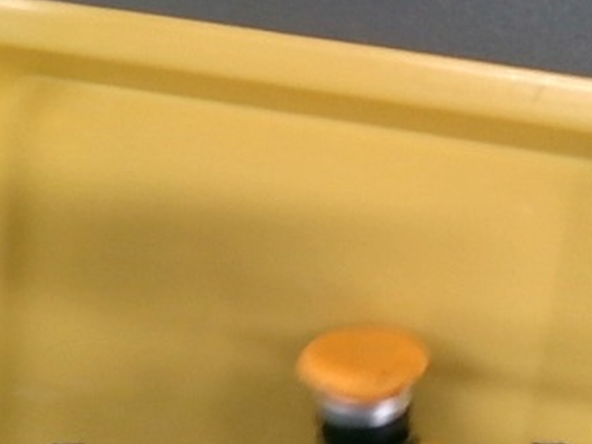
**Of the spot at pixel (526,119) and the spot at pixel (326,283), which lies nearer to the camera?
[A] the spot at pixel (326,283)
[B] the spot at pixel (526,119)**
[B]

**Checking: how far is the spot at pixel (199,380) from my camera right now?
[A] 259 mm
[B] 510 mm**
[A]

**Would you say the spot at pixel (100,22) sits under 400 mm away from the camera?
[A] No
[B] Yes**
[B]

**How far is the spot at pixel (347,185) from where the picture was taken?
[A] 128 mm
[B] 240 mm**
[B]

